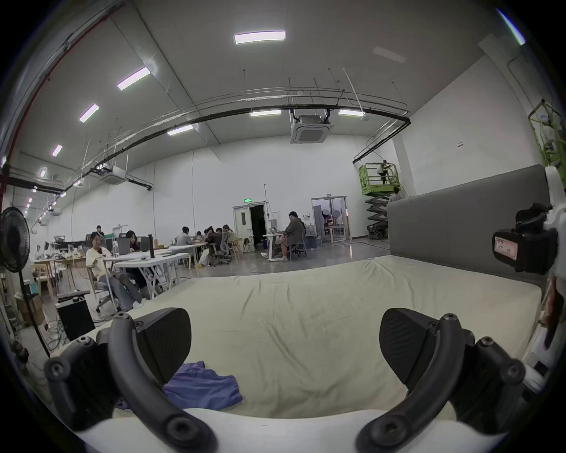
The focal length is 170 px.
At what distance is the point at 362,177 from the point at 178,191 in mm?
8612

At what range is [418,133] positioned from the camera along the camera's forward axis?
5.095 m

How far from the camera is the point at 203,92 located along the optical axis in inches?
145.22

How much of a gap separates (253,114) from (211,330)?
265.52 inches

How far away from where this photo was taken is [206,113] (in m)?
4.749

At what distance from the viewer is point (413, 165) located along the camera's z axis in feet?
19.742

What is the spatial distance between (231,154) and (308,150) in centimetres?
365.1

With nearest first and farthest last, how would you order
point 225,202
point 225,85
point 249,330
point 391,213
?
point 249,330, point 391,213, point 225,85, point 225,202

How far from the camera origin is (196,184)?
7.147 m

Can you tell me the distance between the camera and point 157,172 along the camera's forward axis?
23.114ft

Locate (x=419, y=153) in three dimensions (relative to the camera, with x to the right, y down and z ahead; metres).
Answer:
(6.131, -3.305, 5.437)

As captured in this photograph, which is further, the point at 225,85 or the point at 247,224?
the point at 247,224

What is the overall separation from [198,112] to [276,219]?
17.446 ft

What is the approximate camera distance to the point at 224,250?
4.759 m

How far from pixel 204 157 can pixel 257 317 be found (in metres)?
8.419

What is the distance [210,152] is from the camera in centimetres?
721.1

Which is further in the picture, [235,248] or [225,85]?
[235,248]

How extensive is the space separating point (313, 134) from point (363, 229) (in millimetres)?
5249

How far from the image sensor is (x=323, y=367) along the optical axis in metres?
0.335

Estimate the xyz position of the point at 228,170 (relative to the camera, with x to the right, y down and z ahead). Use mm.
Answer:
(-2520, -2623, 7243)

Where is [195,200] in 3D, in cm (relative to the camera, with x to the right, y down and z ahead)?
(-409.4, -125.7, 712.9)

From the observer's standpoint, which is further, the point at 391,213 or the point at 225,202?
the point at 225,202

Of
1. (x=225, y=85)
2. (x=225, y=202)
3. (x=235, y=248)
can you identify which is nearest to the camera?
(x=225, y=85)
